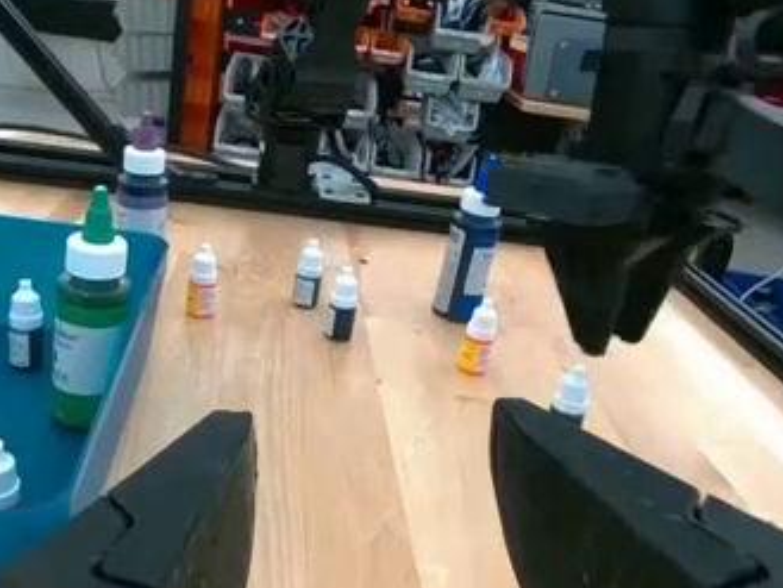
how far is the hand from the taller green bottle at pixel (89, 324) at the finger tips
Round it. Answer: 26 centimetres
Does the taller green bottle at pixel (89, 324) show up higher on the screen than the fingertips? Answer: yes
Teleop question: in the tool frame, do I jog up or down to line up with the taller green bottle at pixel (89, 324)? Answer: down
